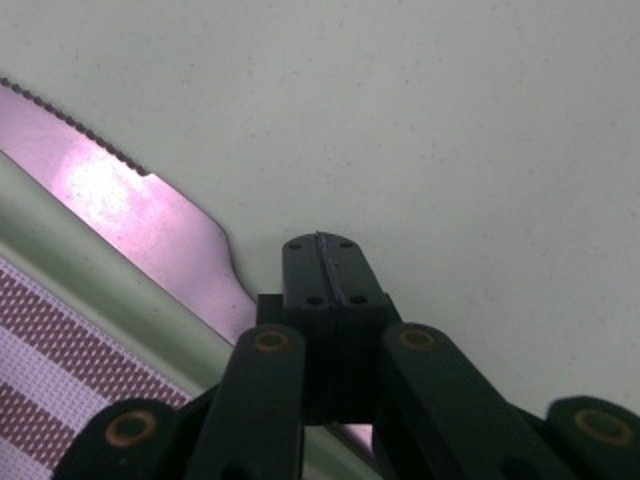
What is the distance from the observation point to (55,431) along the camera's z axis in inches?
4.21

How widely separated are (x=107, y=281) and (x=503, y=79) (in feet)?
0.393

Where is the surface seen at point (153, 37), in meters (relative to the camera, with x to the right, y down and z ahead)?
(-0.045, -0.055, 0.114)

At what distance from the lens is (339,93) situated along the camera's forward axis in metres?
0.119

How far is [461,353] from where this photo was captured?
69 mm

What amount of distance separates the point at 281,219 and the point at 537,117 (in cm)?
7.6

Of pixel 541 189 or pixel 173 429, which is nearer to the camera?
pixel 173 429

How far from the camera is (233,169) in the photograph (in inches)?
4.51

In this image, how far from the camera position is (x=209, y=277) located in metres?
0.112

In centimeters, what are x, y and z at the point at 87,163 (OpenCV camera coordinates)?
(-6.2, -2.0, 11.0)

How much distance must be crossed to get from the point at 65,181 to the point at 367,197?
8.0 cm

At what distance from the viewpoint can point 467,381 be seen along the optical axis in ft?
0.207

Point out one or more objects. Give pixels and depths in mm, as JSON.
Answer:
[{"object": "serrated blade", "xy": [89, 189], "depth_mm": 109}]

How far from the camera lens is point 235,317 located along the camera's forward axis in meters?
0.113

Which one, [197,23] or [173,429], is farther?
[197,23]

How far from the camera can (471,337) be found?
12.0cm

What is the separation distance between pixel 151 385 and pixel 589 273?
0.397 ft
